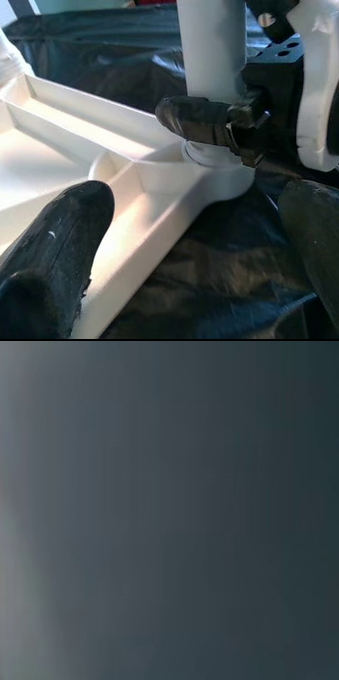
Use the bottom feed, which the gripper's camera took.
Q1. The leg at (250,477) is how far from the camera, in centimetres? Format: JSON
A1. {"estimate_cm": 5.2}

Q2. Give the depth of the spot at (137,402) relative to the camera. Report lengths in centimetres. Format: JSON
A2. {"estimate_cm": 5.2}

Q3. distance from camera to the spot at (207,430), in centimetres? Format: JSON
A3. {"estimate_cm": 5.1}

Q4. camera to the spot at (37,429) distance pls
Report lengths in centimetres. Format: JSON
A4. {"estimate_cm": 5.7}

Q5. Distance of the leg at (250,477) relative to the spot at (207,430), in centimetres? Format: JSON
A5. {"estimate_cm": 0.5}

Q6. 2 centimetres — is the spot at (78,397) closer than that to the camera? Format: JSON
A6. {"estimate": false}

